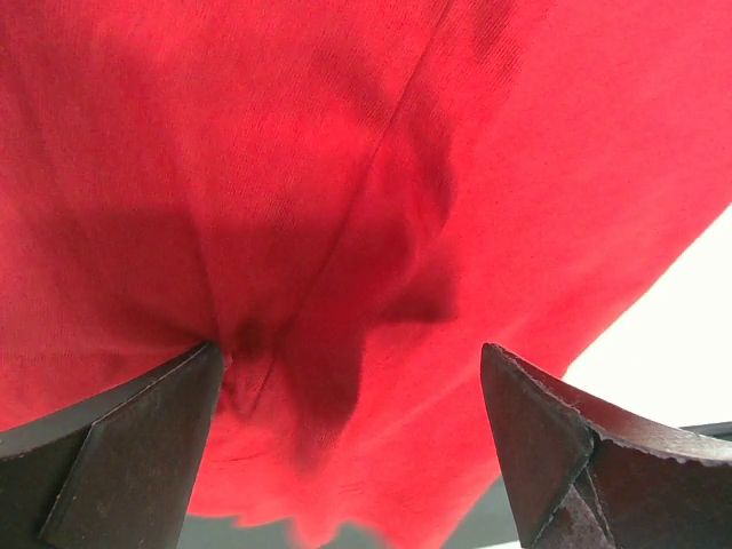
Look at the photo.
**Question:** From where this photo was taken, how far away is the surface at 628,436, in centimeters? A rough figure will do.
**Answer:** ~7 centimeters

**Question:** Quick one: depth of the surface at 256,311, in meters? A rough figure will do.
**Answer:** ~0.14 meters

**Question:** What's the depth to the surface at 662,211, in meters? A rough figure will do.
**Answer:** ~0.15 meters

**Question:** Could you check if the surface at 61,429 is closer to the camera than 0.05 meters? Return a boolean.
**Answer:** False

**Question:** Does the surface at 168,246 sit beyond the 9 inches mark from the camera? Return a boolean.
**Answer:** False

